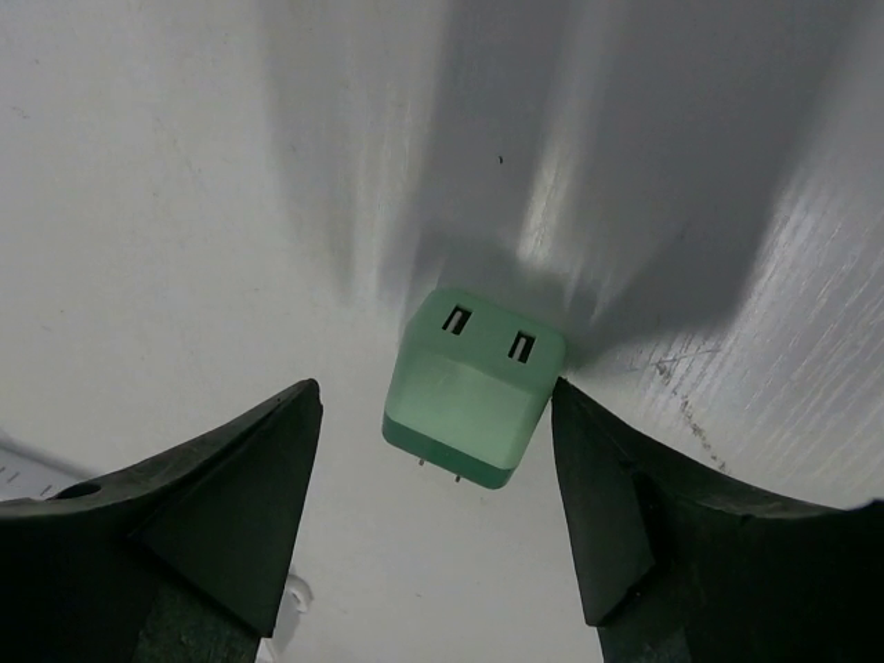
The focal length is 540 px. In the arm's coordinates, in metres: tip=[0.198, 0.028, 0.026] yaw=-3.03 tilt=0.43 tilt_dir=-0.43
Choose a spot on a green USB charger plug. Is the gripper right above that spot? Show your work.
Green USB charger plug: pixel (477, 369)
Spot straight below the gripper: (433, 396)
Offset right in the image ≈ 0.013 m
Offset up in the image ≈ 0.018 m
Image right, in the arm's axes = (cos(yaw), sin(yaw)) = (cos(-3.03), sin(-3.03)) = (-0.994, -0.111)
Image up, in the arm's axes = (-sin(yaw), cos(yaw)) = (0.111, -0.994)
Move = offset right × image right + offset up × image up = 0.013 × (-0.994, -0.111) + 0.018 × (0.111, -0.994) = (-0.011, -0.019) m
Goal = tip + move = (0.198, 0.028) + (-0.011, -0.019) = (0.187, 0.009) m
Distance to move = √((-0.011)² + (-0.019)²) = 0.022 m
Lined up (within 0.02 m)? 0.022 ≥ 0.02, so no
